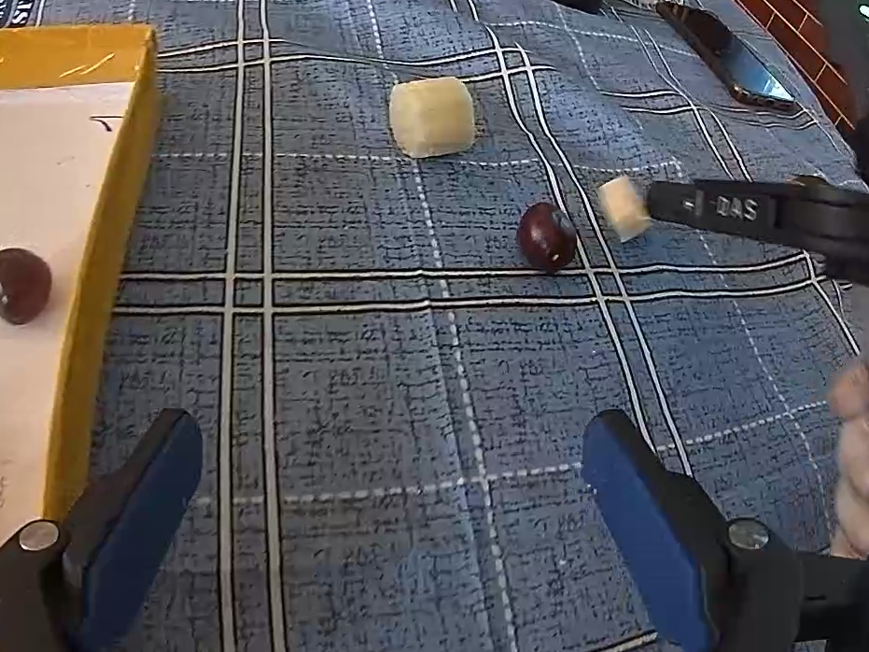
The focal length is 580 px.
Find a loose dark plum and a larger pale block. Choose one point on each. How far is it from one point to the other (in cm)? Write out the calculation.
Loose dark plum: at (547, 236), depth ≈ 23.7 cm
Larger pale block: at (432, 115), depth ≈ 25.5 cm
Gap in the image plane ≈ 7.3 cm
Depth gap = 25.5 − 23.7 = 1.8 cm
Distance = √(gap in the image plane² + depth gap²) = √(7.3² + 1.8²) = 7.5 cm
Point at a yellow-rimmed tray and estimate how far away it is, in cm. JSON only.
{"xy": [99, 230], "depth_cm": 16.8}
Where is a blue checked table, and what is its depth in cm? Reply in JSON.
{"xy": [360, 361], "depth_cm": 20.1}
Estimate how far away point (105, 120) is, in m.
0.25
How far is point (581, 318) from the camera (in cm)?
23.1
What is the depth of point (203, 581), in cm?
14.2
